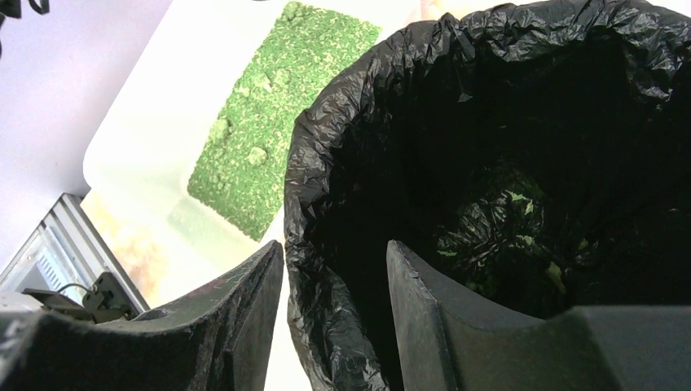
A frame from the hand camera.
**How do the surface at (94, 164) and the surface at (316, 116) compare, which is closer to the camera?**
the surface at (316, 116)

**i need the depth for the surface at (54, 92)**
57.6 cm

**At what distance from the camera does the surface at (648, 36) appear?**
15.5 cm

**I'm trying to figure out if the surface at (24, 98) or the surface at (543, 76) is closer to the camera. Which?**
the surface at (543, 76)

**What's the z-distance of the surface at (257, 187) from the camera?**
51.9 cm

**Could you tell me how far apart the surface at (543, 76) and the surface at (54, 92) really are?**
71.3 cm

